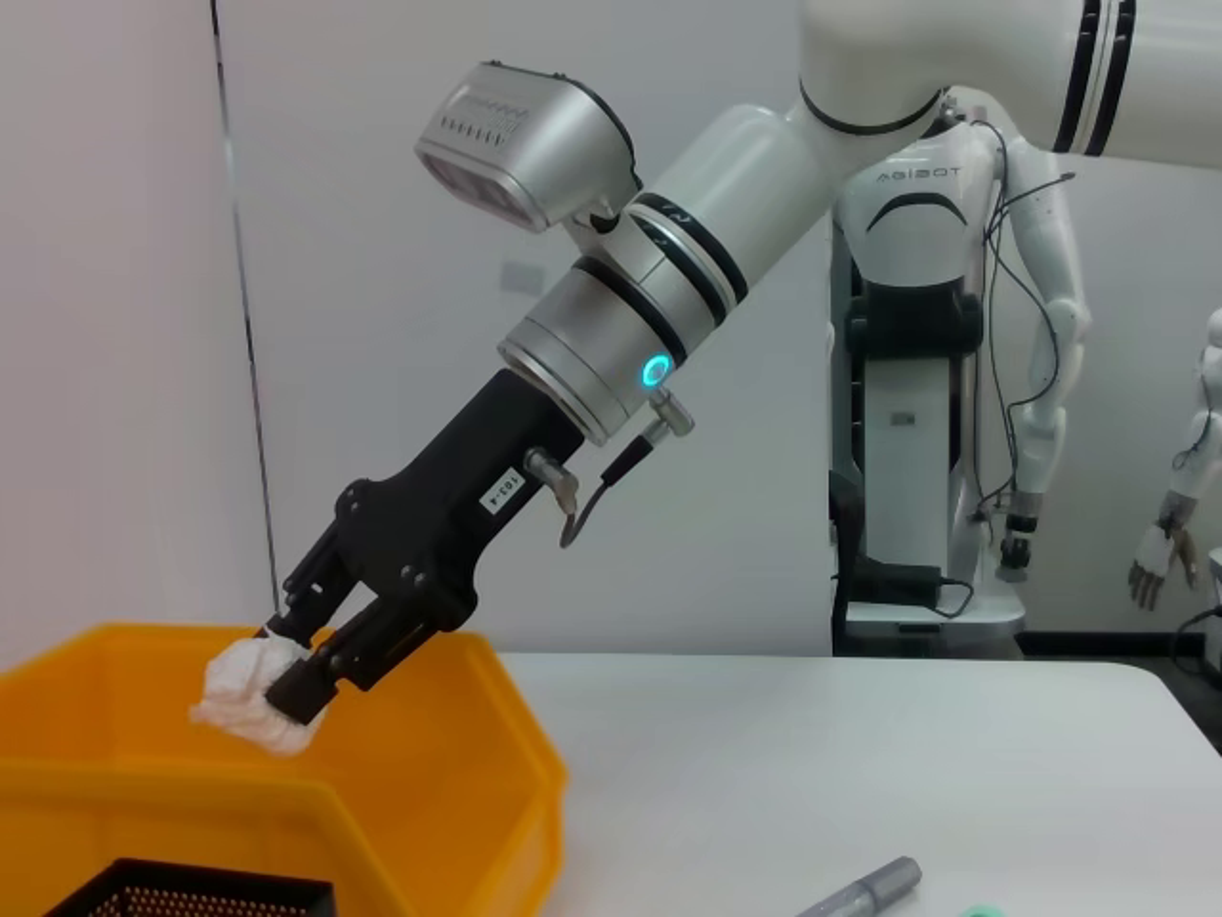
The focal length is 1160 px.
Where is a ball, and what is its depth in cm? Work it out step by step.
Location: (258, 684)
Endpoints: (244, 739), (285, 639)
Span in pixels = √((285 − 244)² + (739 − 639)²) = 108 px
Physical span ≈ 4.0 cm
Depth = focal length × physical span / span in pixels = 1160 × 4.0 / 108 = 43.0 cm
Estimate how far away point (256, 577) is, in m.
0.83
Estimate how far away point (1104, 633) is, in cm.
274.6
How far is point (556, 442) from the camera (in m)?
0.46
